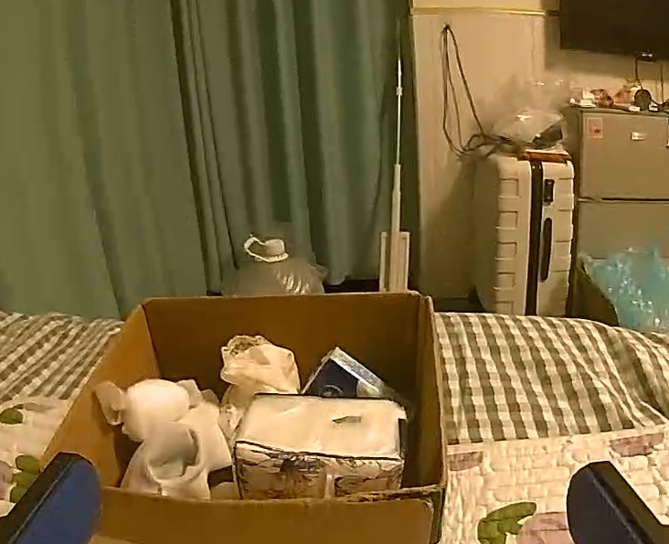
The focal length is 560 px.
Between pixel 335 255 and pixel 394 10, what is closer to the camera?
pixel 394 10

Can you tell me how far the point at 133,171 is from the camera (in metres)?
1.76

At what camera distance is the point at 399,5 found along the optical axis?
2006mm

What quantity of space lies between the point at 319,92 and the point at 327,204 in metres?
0.45

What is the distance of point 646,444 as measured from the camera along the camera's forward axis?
14.52 inches

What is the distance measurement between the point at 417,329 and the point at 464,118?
1830mm

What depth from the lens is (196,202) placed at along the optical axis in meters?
2.27

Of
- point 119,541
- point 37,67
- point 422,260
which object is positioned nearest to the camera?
point 119,541

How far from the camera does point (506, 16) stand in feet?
6.29

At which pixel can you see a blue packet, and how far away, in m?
(345, 373), 0.386 m

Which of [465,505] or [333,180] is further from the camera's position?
[333,180]

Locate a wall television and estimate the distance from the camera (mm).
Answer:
[640, 2], 1746 mm

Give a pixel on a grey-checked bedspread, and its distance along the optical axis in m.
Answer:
(610, 370), 0.477 m

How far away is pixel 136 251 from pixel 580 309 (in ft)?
4.87

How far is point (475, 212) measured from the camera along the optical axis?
212.1cm

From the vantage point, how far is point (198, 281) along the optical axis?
2.29 m

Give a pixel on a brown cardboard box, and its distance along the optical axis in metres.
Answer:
[264, 524], 0.253 metres

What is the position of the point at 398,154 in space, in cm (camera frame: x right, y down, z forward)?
(24.7, -45.7, 216.6)

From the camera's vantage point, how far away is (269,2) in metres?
2.05

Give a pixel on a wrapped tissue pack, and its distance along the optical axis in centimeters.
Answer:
(321,442), 26.0 centimeters

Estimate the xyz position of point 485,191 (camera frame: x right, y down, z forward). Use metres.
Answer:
(0.530, -0.285, 1.924)

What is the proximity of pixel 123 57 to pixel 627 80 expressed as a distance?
1838 millimetres
